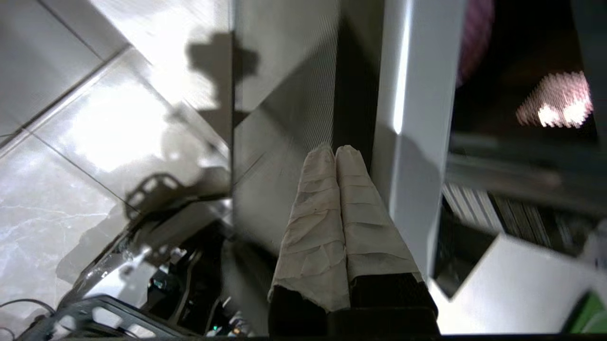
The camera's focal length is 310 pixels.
- Judging by depth only, is point 191,246 nearer to the viewer than point 477,294?
a) Yes b) No
- b)
- In this picture, how far from the camera is point 22,271?
a) 66.8 cm b) 167.6 cm c) 105.8 cm d) 265.4 cm
- c)
- Can you tell how far point 72,181 is from the camera?
a) 69.9 cm b) 106.2 cm c) 30.3 cm d) 46.1 cm
- b)
- Tell me if point 121,132 is nearer to the camera than 200 cm.
a) No b) Yes
- b)
- Is the separation between point 121,133 and the camera under 60 cm?
a) Yes b) No
- b)
- How far would I have to move to get from point 191,246 to point 24,93 in a straight line?
a) 145.8 cm b) 70.0 cm
- b)
- Let me check the distance from point 121,132 to point 22,271.
a) 58.9 cm b) 31.9 cm c) 17.3 cm
- a)
